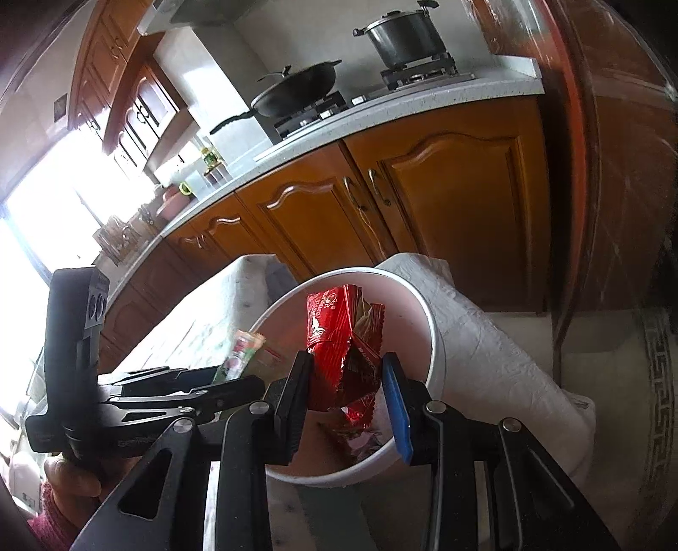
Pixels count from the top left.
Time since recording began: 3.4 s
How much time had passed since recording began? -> 3.4 s
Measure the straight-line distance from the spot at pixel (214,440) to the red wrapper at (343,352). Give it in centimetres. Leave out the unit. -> 6
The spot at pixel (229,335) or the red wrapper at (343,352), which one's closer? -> red wrapper at (343,352)
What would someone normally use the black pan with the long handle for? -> Cooking or frying food
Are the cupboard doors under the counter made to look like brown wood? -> Yes, they are
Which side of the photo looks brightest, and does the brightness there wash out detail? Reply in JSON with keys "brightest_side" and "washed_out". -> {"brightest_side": "left", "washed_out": true}
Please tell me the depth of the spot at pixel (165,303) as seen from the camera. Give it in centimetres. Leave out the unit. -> 135
